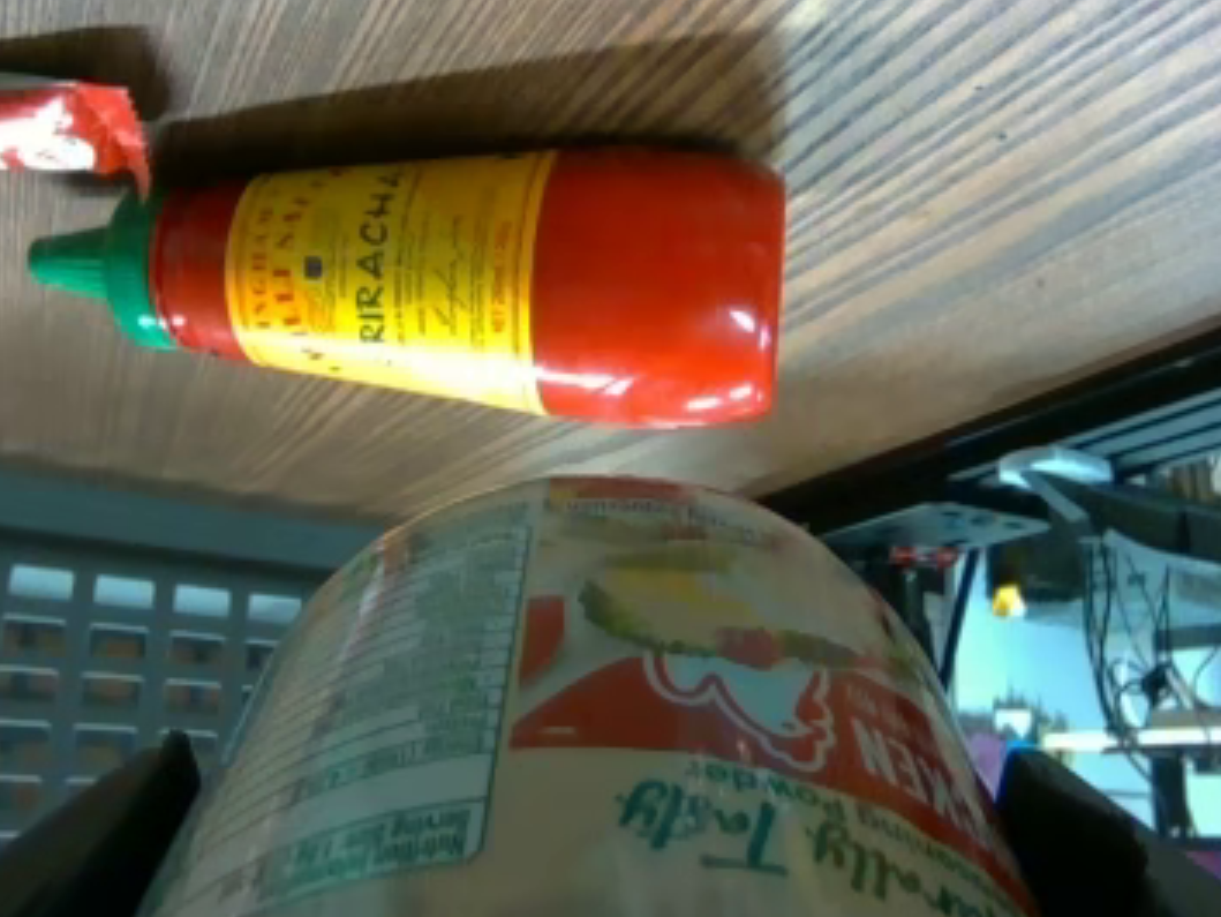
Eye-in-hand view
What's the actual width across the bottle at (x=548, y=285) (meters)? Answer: 0.048 meters
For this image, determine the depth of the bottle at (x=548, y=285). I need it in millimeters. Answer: 228 millimeters
